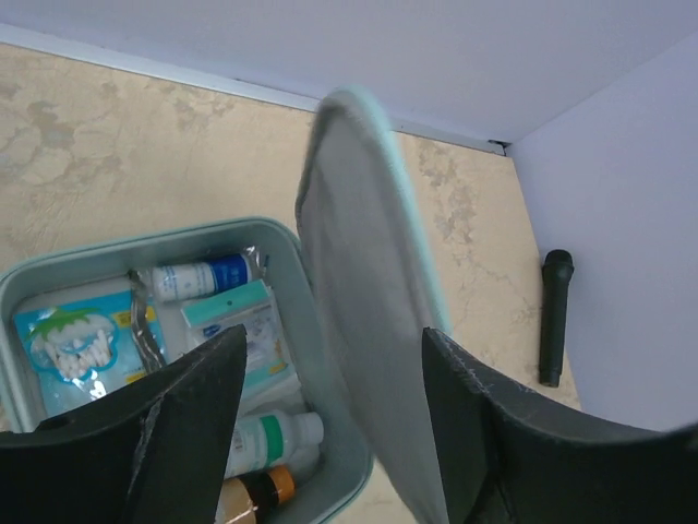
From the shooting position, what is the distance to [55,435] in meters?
0.059

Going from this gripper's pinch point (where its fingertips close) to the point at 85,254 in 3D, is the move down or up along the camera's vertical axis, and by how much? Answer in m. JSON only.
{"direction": "up", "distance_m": 0.032}

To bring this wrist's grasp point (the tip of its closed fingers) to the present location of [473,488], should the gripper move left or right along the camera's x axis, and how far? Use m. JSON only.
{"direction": "right", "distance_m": 0.032}

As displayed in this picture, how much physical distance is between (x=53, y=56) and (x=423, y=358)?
1.492 feet

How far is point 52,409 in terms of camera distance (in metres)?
0.298

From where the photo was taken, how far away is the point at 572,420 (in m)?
0.072

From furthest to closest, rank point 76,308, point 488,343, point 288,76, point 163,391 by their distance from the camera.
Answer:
point 488,343 → point 288,76 → point 76,308 → point 163,391

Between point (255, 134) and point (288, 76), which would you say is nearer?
point (255, 134)

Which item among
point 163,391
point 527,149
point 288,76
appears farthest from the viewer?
point 527,149

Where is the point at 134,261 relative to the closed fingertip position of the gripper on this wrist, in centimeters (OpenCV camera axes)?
(-16.9, -2.8, 18.9)

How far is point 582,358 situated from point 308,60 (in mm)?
629

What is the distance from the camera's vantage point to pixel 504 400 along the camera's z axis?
8.4 cm

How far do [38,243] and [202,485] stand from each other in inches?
13.16

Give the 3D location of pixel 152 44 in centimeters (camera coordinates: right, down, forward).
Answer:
(-21.7, -23.5, 44.7)

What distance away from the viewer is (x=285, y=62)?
0.515 m

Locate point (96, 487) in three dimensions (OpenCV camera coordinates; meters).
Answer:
(-0.037, 0.032, 0.060)

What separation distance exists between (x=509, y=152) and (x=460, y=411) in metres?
0.821

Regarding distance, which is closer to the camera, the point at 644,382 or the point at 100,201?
the point at 100,201

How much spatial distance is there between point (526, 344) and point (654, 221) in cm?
26.4

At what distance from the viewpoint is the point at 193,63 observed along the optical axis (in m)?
0.480

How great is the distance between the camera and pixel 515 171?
0.785 metres

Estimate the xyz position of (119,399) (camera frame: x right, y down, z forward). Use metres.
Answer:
(-0.047, 0.027, 0.084)

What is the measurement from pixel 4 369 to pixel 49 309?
0.273 ft

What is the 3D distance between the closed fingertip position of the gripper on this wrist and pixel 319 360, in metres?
0.250

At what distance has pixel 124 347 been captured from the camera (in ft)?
1.100

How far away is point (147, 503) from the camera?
76mm
